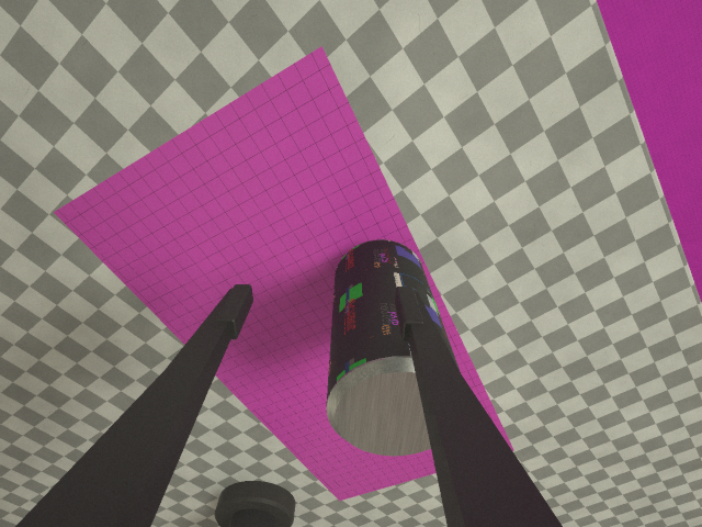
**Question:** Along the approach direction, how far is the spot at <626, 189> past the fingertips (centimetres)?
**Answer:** 9.9

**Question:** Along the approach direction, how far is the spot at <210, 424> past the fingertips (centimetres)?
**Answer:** 10.8

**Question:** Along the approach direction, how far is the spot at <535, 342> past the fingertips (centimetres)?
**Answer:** 10.4

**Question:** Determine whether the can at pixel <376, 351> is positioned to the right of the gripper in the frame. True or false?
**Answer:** true

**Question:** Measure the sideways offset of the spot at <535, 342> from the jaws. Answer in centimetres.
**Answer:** right: 16.9

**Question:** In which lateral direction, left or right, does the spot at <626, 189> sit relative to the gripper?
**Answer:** right

